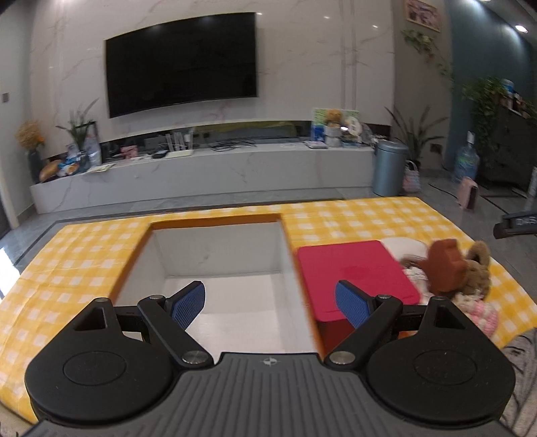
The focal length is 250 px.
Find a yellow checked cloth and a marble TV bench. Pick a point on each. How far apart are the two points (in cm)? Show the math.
Yellow checked cloth: at (352, 215), depth ≈ 60.3 cm
Marble TV bench: at (201, 175), depth ≈ 167.9 cm
Gap across the image ≈ 75.1 cm
Depth gap = 167.9 − 60.3 = 107.6 cm
Total distance = √(gap across the image² + depth gap²) = √(75.1² + 107.6²) = 131.2 cm
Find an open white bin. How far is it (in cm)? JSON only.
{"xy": [218, 269], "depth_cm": 41.0}
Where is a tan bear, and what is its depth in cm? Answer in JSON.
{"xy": [478, 266], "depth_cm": 26.2}
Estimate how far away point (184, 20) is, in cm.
123.7
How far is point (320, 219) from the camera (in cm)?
58.8
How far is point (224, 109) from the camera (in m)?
1.70
